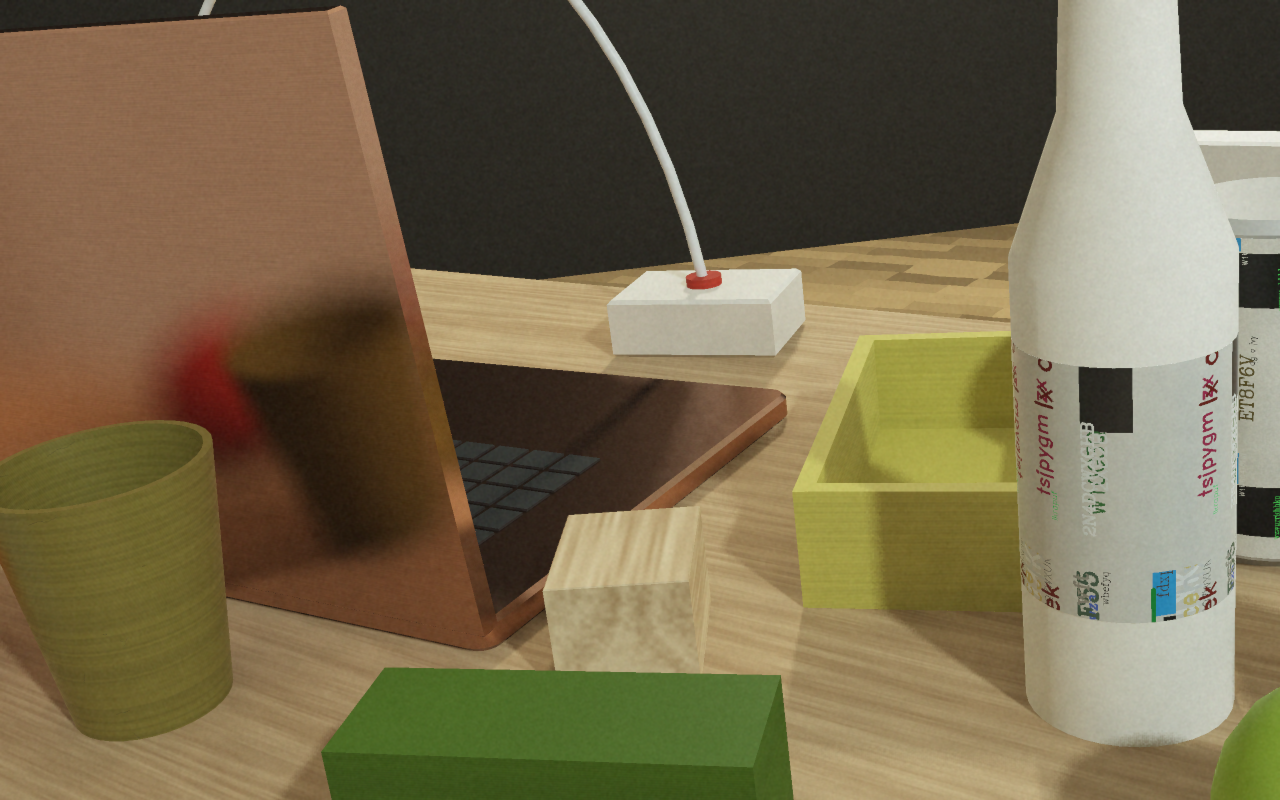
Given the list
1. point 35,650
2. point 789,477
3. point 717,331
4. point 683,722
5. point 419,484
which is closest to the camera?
point 683,722

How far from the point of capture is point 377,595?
1.814 ft

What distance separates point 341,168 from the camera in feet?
1.537

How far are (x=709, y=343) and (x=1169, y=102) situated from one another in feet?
1.399

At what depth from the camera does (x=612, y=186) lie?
3483mm

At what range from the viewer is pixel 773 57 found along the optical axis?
3385 millimetres

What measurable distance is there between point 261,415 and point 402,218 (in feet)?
9.920

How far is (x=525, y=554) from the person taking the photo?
1.911ft

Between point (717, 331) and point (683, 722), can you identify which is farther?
point (717, 331)

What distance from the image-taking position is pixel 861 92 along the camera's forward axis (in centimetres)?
341.1

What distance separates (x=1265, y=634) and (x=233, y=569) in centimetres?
36.9

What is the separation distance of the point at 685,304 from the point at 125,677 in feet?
1.258

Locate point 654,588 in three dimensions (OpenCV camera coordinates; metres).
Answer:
(0.005, 0.060, 0.491)

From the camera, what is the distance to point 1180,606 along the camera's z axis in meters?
0.425

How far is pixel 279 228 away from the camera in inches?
19.48

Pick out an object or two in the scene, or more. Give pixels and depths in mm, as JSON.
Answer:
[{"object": "laptop", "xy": [299, 330], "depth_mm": 511}, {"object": "block", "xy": [630, 592], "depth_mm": 492}]

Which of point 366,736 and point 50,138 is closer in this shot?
point 366,736

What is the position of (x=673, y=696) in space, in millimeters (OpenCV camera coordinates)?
(9, 76, 395)
